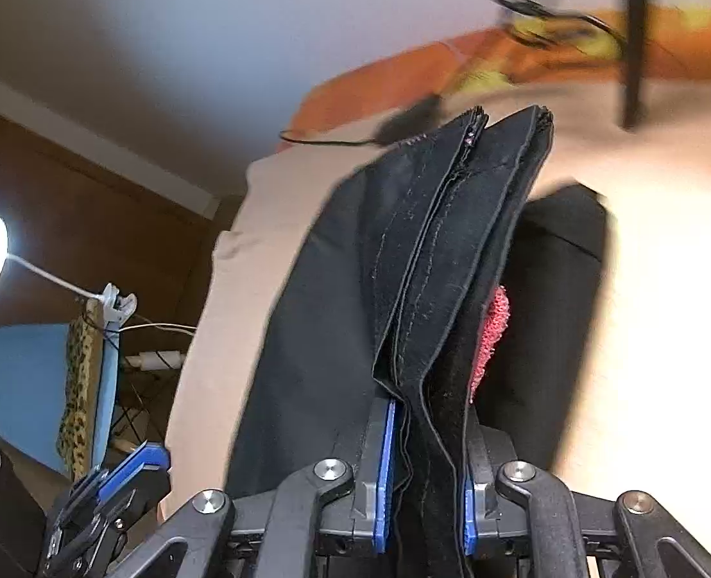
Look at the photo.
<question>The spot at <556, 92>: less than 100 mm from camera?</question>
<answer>No.</answer>
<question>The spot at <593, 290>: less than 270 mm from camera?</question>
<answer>Yes.</answer>
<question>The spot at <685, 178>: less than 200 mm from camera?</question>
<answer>Yes.</answer>
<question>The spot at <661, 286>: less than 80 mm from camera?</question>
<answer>No.</answer>
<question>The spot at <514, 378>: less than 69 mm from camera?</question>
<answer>No.</answer>
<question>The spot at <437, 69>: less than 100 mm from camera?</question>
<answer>No.</answer>
